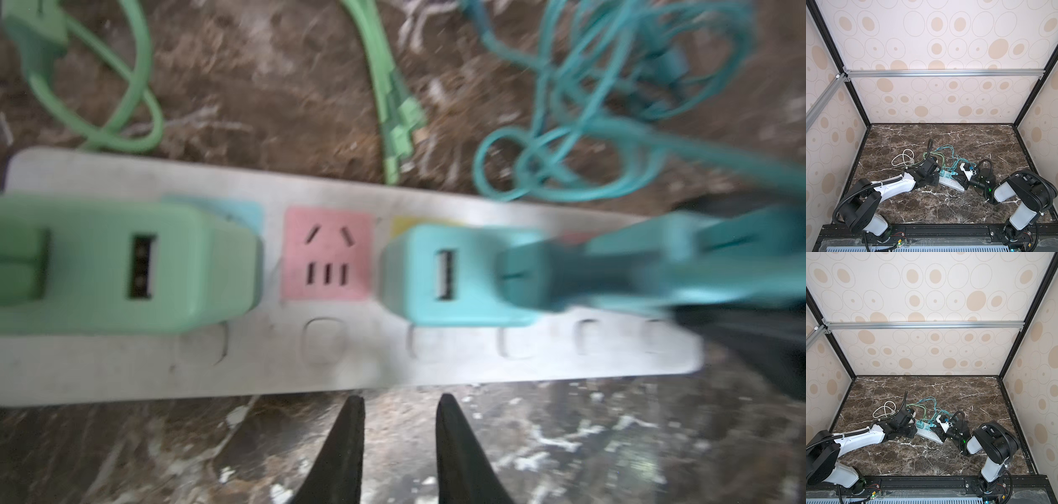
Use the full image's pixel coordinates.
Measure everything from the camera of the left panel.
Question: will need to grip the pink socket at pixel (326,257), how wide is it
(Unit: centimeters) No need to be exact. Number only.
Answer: 3

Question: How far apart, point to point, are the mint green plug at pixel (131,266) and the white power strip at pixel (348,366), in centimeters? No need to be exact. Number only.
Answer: 7

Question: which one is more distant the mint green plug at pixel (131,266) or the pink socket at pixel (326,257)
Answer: pink socket

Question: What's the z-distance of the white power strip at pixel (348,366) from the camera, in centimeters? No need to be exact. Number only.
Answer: 11

